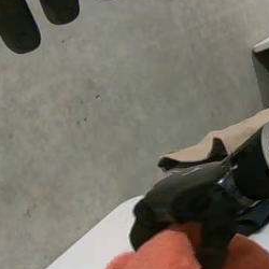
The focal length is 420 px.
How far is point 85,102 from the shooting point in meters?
0.976

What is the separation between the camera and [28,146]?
0.851 m

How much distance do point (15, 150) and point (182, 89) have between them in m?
0.594

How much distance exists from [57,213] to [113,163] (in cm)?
19.6

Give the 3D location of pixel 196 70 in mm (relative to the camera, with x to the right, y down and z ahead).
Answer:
(198, -204, 1340)

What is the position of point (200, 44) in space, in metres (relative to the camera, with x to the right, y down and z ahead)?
(0.218, -0.295, 1.380)

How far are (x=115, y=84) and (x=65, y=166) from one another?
0.858 ft

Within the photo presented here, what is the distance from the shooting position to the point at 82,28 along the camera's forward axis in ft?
3.289

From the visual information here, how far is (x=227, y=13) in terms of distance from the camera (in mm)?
1556

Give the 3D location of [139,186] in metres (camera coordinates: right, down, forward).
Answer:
(0.014, 0.131, 1.061)

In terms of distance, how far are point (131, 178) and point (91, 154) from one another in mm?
135

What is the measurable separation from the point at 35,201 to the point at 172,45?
0.654m

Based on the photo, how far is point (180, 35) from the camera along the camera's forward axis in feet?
4.267

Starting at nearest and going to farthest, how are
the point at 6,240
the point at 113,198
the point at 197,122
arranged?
the point at 6,240, the point at 113,198, the point at 197,122

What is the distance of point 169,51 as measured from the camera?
1.244 meters

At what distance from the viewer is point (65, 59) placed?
0.950 meters

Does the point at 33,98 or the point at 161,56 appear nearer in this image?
the point at 33,98

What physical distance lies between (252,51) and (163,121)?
27.33 inches

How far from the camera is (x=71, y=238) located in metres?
0.889

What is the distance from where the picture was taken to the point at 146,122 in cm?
112.1

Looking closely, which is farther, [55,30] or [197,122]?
[197,122]

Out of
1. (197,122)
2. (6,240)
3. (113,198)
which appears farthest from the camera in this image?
(197,122)

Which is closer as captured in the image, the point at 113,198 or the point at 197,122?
the point at 113,198
